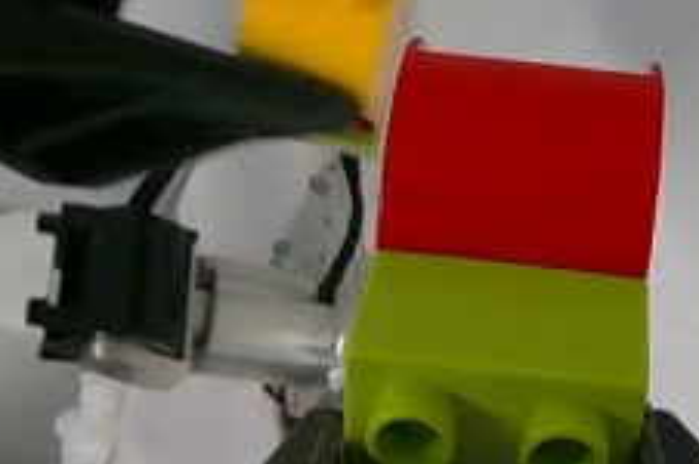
Turn the image upside down: which of the red block at column 514, row 165 or the lime green block at column 496, row 375 would now appear higher?
Options: the lime green block | the red block
Answer: the lime green block
With sorted(objs, key=lambda o: -o.x), would the red block at column 514, row 165 appear before or after a detection at the image's centre column?
Options: before | after
Answer: before
